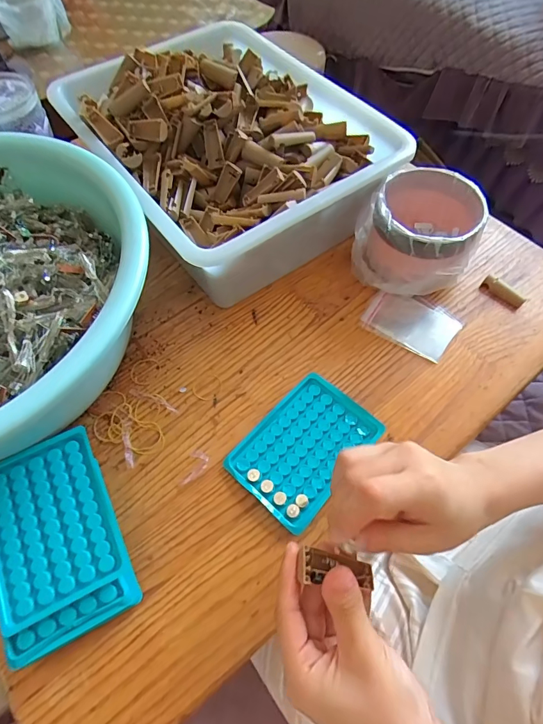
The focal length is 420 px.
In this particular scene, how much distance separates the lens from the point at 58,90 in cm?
49.8

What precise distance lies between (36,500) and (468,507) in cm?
32.8

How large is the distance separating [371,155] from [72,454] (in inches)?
17.27

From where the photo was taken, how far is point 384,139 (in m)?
0.468

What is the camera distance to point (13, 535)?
0.331m

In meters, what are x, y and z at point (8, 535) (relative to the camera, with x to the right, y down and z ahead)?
(-0.210, 0.138, 0.331)

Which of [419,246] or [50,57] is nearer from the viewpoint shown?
[419,246]

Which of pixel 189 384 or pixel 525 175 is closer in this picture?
pixel 189 384

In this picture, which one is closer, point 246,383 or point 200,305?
point 246,383

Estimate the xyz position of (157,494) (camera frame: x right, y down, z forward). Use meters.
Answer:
(-0.105, 0.121, 0.382)

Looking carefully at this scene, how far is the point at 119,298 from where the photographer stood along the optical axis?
1.128 feet

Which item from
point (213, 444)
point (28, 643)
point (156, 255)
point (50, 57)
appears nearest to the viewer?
point (28, 643)

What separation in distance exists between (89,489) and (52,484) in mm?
33

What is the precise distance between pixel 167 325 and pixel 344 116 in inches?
12.64

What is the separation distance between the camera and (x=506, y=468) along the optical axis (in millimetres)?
285

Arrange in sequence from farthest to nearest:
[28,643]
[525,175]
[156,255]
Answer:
[525,175]
[156,255]
[28,643]

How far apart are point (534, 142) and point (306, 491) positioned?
104.2 cm

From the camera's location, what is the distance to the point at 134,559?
1.165ft

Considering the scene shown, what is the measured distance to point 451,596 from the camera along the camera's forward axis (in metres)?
0.334

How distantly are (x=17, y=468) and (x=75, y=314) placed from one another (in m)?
0.140

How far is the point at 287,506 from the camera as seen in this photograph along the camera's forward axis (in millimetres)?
370

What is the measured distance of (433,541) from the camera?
24.5 centimetres

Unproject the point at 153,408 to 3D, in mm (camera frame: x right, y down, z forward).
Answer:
(-119, 47, 421)
